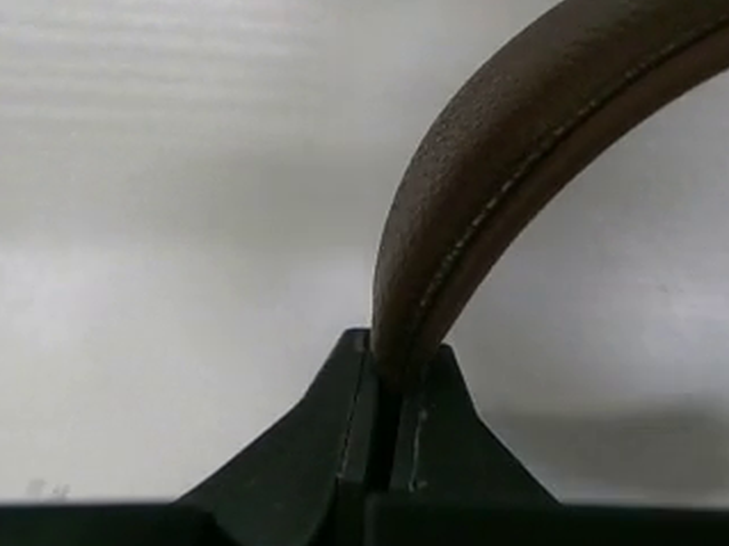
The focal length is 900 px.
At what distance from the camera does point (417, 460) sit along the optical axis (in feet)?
0.300

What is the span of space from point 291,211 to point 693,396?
9.9 cm

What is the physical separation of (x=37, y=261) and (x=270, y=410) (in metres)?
0.058

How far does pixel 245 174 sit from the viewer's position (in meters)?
0.181

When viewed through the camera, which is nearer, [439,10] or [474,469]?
[474,469]

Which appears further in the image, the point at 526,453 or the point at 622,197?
the point at 526,453

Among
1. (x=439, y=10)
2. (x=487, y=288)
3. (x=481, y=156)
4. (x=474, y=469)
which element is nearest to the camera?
(x=474, y=469)

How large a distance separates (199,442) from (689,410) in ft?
0.363

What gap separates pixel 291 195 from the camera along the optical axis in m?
0.182

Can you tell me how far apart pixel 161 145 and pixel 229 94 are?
1.7 centimetres

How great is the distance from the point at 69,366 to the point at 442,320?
0.360ft

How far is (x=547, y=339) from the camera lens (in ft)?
0.636

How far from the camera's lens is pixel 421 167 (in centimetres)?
12.5

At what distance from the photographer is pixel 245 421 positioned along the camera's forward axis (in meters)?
0.203

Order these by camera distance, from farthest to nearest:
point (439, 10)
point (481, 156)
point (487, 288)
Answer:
1. point (487, 288)
2. point (439, 10)
3. point (481, 156)

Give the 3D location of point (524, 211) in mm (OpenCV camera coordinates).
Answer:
(20, -8, 111)

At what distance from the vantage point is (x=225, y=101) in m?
0.175

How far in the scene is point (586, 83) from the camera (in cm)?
10.7

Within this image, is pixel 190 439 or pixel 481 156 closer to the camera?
pixel 481 156

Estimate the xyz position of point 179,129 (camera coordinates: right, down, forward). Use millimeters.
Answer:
(-36, -28, 178)

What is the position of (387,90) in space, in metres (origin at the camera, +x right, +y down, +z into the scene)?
(0.005, -0.035, 0.174)

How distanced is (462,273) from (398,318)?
11 mm

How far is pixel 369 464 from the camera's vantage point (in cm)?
9.3
